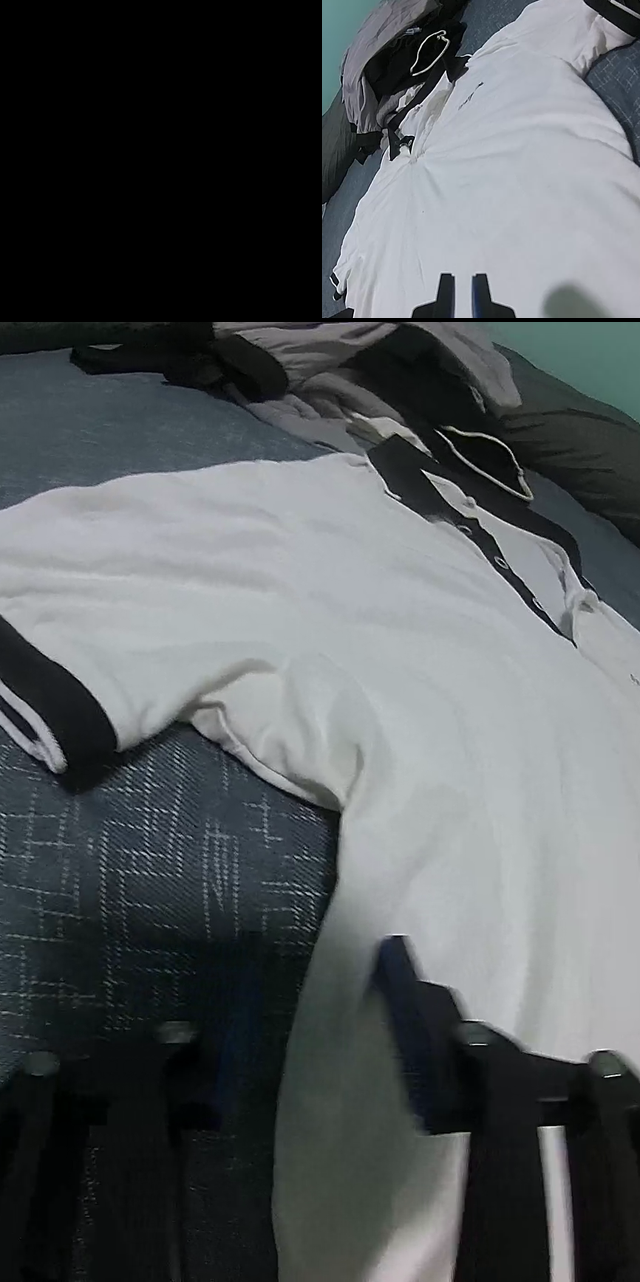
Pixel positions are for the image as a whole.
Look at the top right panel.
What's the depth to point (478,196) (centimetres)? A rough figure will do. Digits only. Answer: 23
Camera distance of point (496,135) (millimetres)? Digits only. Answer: 255
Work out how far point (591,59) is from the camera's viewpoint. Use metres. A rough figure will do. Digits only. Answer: 0.20
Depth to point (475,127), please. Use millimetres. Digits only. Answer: 294
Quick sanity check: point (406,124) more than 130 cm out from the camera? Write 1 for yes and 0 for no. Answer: 0
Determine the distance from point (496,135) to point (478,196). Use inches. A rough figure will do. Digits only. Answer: 2
